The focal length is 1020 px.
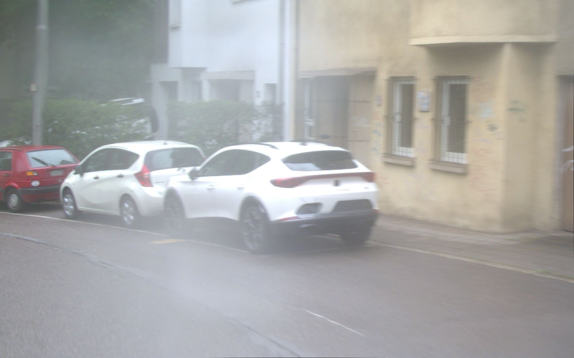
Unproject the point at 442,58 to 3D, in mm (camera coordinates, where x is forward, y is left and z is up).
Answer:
(16468, -2522, 1869)

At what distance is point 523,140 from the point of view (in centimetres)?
1466

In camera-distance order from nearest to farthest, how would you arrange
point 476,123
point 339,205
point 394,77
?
point 339,205
point 476,123
point 394,77

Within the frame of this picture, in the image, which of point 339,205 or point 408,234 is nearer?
point 339,205

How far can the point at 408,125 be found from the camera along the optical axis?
58.7 ft

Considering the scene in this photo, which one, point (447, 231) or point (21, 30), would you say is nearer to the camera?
point (447, 231)

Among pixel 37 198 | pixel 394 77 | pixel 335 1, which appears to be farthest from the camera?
pixel 37 198

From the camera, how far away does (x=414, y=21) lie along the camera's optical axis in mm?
17245

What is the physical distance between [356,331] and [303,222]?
4.98 metres

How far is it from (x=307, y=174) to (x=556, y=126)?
373 centimetres

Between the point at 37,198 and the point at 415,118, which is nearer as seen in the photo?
the point at 415,118

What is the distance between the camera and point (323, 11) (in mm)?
20826

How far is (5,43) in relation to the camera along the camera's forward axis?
4473cm

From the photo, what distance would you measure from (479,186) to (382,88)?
364 centimetres

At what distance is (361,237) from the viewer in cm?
1403

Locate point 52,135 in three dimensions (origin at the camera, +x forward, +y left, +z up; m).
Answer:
(26.57, 6.03, 1.03)

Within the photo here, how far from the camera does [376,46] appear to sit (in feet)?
61.1

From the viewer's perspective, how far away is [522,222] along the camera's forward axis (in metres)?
14.7

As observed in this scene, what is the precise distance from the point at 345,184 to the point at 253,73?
10509 millimetres

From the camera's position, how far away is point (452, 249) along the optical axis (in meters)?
13.8

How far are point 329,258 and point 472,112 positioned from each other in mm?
6692

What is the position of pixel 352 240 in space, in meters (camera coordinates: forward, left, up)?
(13.78, -0.90, -0.87)

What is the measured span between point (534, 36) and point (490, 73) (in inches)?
39.6
